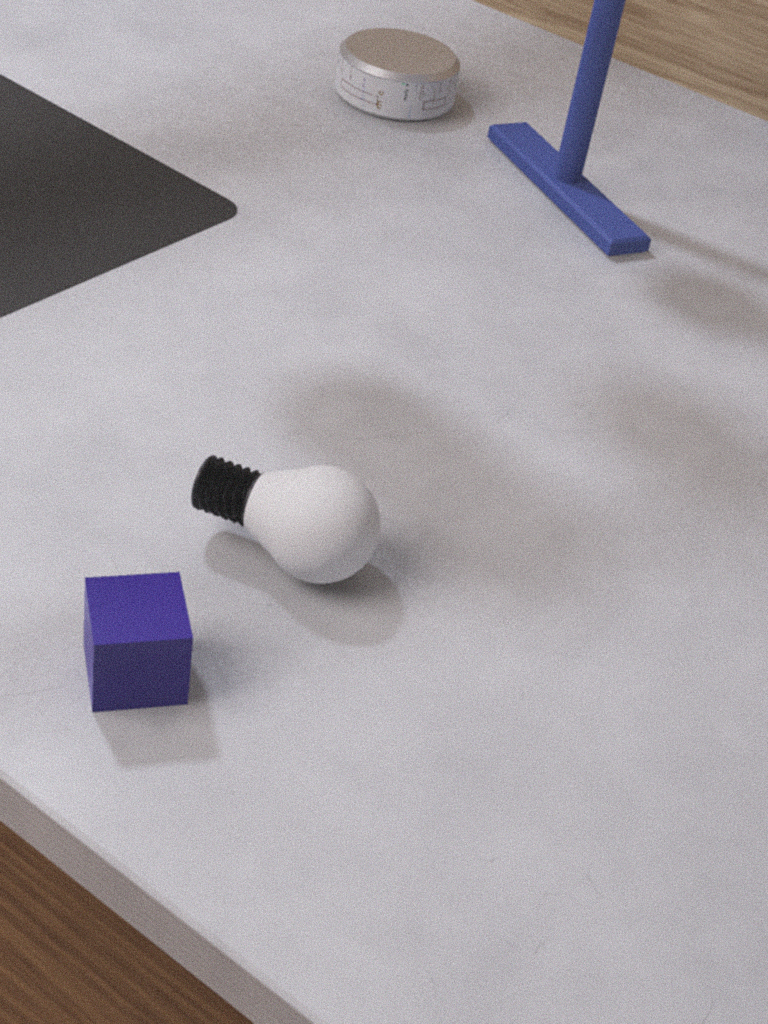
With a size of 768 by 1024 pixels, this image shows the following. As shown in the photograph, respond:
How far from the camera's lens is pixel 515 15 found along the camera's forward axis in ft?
3.916

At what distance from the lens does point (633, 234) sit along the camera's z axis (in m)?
0.909

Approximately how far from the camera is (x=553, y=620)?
2.122 ft

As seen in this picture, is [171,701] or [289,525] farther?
[289,525]

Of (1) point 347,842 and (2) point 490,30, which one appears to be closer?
(1) point 347,842

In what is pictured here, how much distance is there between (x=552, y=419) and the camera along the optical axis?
76.5 centimetres

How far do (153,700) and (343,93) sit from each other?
576mm

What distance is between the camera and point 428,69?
1.002 meters

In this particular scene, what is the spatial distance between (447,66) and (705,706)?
55.8cm

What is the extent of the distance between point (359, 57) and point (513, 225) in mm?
180

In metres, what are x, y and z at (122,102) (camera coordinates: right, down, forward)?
(-0.173, -0.271, 0.976)

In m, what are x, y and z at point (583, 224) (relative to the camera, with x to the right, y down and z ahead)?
(0.125, -0.180, 0.922)

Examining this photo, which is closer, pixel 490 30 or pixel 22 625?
pixel 22 625

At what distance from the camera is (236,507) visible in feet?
2.081

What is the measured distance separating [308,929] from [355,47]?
68.5 centimetres

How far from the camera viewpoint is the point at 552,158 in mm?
975

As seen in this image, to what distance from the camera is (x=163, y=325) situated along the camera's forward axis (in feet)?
2.561
